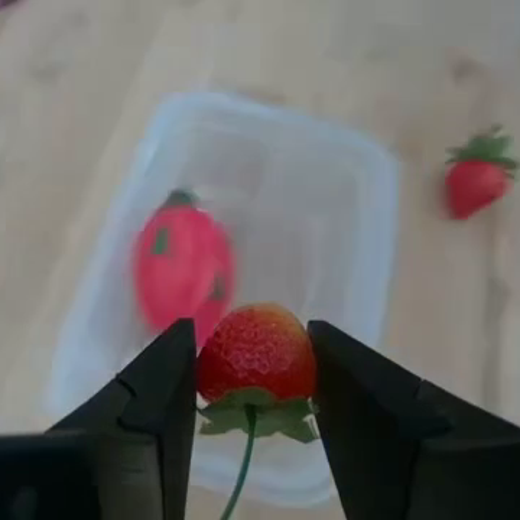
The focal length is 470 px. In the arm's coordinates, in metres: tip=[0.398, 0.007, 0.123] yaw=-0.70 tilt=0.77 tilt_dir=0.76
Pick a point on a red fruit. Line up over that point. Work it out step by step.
Red fruit: pixel (182, 253)
Where the gripper would land: (260, 345)
Gap right in the image ≈ -0.018 m
Gap up in the image ≈ 0.060 m
Image right, in the arm's axes = (cos(yaw), sin(yaw)) = (cos(-0.70), sin(-0.70)) = (0.765, -0.644)
Image up, in the arm's axes = (-sin(yaw), cos(yaw)) = (0.644, 0.765)
Move = gap right × image right + gap up × image up = -0.018 × (0.765, -0.644) + 0.060 × (0.644, 0.765) = (0.025, 0.057) m
Target = tip + move = (0.398, 0.007) + (0.025, 0.057) = (0.423, 0.064) m
Length of the move = √(0.025² + 0.057²) = 0.062 m
Lined up to begin with (within 0.02 m)? 0.062 ≥ 0.02, so no
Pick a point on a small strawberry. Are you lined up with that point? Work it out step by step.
Small strawberry: pixel (481, 174)
Where the gripper would land: (260, 345)
Gap right in the image ≈ 0.148 m
Gap up in the image ≈ 0.124 m
Image right, in the arm's axes = (cos(yaw), sin(yaw)) = (cos(-0.70), sin(-0.70)) = (0.765, -0.644)
Image up, in the arm's axes = (-sin(yaw), cos(yaw)) = (0.644, 0.765)
Move = gap right × image right + gap up × image up = 0.148 × (0.765, -0.644) + 0.124 × (0.644, 0.765) = (0.193, 0.000) m
Target = tip + move = (0.398, 0.007) + (0.193, 0.000) = (0.591, 0.007) m
Length of the move = √(0.193² + 0.000²) = 0.193 m
Lined up (within 0.02 m)? 0.193 ≥ 0.02, so no
